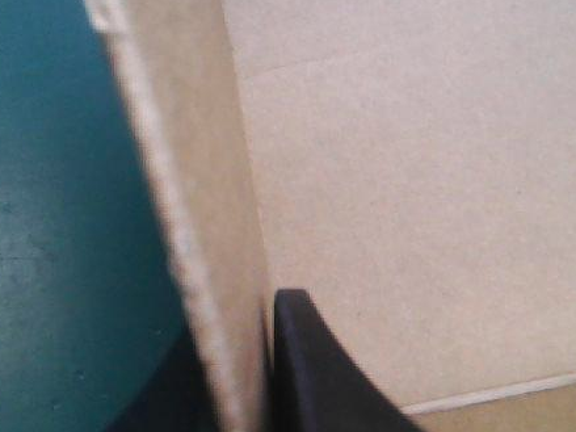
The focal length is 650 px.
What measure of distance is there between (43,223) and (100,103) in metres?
0.045

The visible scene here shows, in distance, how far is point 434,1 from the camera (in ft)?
0.642

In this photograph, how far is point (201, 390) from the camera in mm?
85

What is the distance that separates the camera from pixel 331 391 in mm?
85

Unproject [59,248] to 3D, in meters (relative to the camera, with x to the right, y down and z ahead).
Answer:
(-0.076, 0.011, 0.214)

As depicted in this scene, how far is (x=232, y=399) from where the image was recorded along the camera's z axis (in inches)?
3.39

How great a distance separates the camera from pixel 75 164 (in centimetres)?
20.7

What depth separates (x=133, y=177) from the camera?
21.0cm

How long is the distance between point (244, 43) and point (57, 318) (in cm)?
11.2

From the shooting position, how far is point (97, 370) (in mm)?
225

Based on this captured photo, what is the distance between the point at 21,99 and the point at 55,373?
0.310 feet

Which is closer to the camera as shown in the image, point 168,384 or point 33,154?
point 168,384

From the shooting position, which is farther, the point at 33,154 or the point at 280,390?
the point at 33,154

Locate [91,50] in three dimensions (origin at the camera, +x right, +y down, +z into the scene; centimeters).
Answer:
(-6.2, -5.2, 19.9)

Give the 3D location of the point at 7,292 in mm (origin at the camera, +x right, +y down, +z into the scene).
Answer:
(-95, 26, 217)

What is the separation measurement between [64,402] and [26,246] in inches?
2.24

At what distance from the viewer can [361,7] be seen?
19.5cm

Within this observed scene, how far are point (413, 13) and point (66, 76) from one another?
0.110 metres

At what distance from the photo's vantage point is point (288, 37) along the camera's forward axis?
0.196 metres

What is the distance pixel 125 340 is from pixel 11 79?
9.5 centimetres

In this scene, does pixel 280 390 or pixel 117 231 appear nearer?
pixel 280 390
